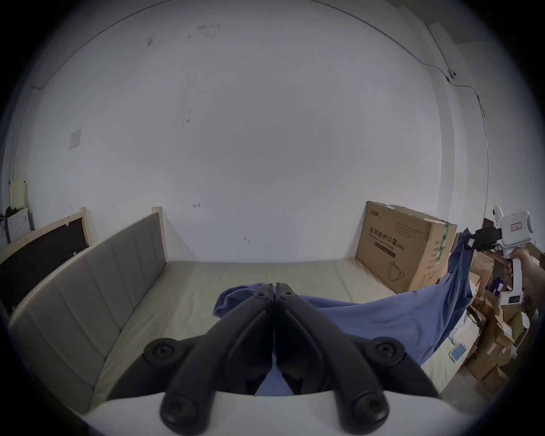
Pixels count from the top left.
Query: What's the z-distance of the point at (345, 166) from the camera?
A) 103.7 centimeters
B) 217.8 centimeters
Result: A)
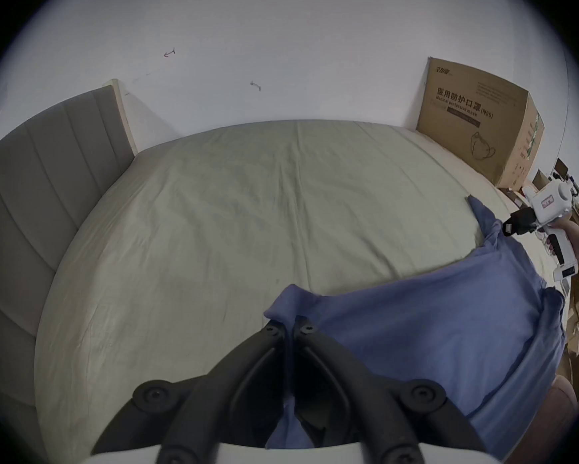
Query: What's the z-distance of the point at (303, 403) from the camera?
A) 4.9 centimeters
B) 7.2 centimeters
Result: B)
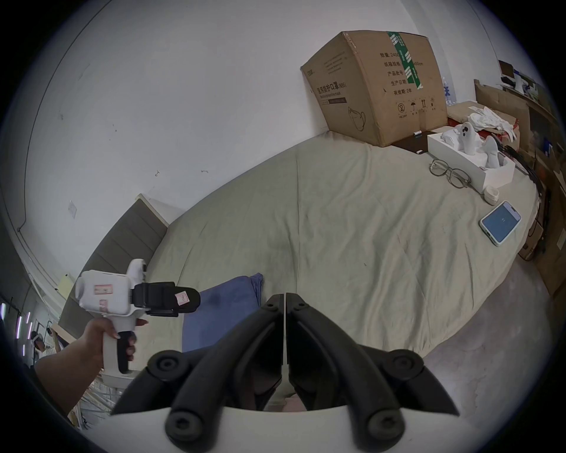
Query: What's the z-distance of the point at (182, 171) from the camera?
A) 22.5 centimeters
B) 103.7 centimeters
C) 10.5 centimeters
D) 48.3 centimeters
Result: B)
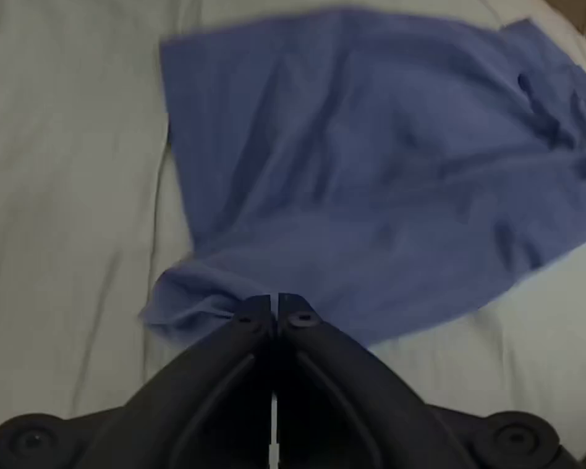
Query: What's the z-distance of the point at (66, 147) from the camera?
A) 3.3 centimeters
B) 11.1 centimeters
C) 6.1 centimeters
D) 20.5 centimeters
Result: D)
